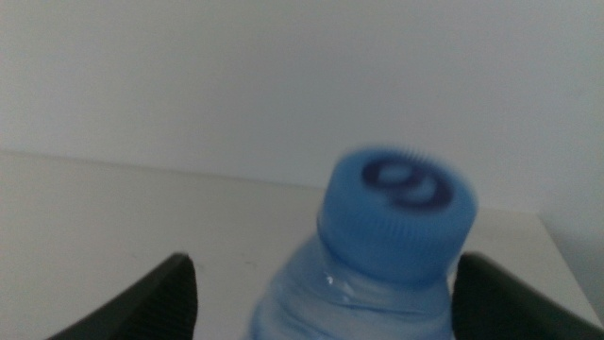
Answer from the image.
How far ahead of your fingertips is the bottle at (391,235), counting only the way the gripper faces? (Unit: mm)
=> 176 mm
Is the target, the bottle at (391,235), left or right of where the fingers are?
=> right
